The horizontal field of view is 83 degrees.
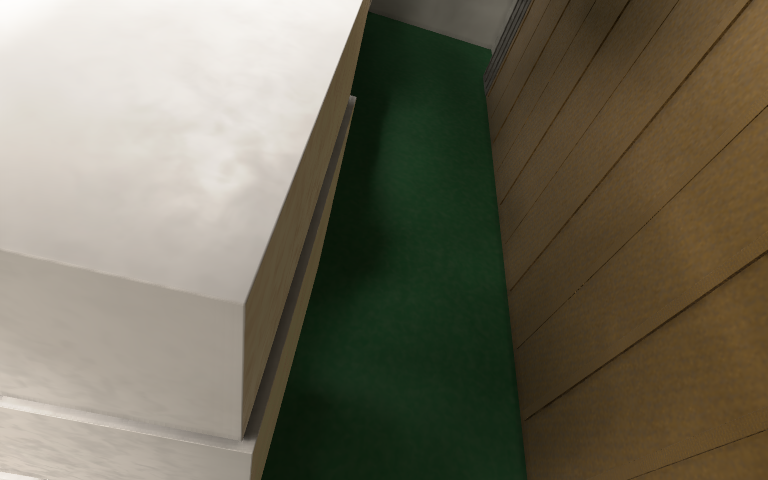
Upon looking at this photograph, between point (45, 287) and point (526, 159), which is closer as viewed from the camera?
point (45, 287)

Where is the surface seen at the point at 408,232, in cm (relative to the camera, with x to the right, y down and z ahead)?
(16.9, -5.2, 299.0)

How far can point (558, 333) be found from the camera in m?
2.148

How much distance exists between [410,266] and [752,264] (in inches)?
70.22

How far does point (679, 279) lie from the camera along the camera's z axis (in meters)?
1.500

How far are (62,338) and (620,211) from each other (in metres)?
2.045

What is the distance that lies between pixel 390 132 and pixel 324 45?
3284mm

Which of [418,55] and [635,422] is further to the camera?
[418,55]

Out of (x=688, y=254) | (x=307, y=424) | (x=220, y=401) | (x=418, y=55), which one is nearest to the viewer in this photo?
(x=220, y=401)

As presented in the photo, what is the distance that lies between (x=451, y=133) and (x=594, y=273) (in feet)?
7.530

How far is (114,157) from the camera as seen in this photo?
31.8 centimetres

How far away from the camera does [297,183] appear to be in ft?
1.250

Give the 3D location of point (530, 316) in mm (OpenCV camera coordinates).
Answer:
(834, 435, 2468)

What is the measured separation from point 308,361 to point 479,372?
948mm

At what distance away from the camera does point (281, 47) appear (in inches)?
18.94

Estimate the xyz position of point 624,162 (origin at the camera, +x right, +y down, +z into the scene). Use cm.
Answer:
(109.1, -35.2, 196.7)

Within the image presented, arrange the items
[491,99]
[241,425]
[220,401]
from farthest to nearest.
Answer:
[491,99] → [241,425] → [220,401]

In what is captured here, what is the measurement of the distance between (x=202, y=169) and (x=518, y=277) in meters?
2.594

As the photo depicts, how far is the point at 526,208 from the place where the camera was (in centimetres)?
287.1

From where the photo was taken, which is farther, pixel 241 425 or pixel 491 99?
pixel 491 99

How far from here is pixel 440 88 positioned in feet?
14.601

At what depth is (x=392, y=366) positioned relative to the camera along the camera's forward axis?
90.94 inches

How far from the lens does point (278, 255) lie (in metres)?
0.374
